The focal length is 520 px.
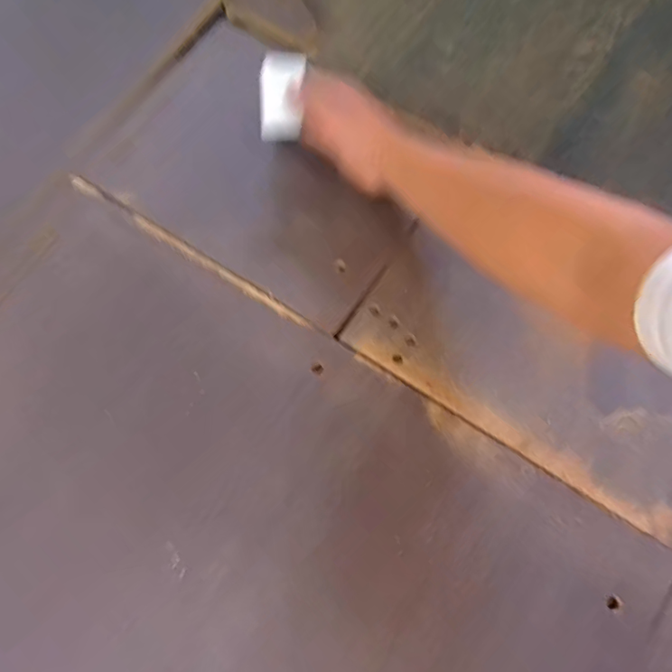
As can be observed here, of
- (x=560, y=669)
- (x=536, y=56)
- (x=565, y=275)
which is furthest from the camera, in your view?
(x=536, y=56)

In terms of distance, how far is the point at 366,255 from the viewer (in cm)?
52.6

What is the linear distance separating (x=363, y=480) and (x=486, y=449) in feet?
0.368

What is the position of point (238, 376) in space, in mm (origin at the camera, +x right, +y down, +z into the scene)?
(-92, 38, 496)

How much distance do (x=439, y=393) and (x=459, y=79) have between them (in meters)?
0.386

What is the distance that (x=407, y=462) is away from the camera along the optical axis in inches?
18.30

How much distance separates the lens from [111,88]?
685 millimetres

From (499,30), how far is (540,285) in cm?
42.6

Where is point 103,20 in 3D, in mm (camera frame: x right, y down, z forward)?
(-296, -402, 668)

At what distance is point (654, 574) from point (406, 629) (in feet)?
0.684

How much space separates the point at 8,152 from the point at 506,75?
24.14 inches

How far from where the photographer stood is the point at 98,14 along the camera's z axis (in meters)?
0.666

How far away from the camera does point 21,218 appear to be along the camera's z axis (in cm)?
63.1

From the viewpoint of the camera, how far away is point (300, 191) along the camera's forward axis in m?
0.541

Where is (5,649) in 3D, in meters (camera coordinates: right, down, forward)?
(-0.275, 0.262, 0.438)

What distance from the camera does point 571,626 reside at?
421 millimetres

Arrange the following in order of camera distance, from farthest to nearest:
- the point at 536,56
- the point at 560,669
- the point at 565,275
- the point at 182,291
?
the point at 536,56
the point at 182,291
the point at 560,669
the point at 565,275

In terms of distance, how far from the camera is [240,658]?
0.447 m

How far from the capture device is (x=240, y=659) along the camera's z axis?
0.447m

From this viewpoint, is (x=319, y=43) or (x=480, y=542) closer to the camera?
(x=480, y=542)

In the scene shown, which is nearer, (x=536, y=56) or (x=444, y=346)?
(x=444, y=346)

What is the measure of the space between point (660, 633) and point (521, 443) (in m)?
0.177

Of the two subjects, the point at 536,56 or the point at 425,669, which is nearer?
the point at 425,669
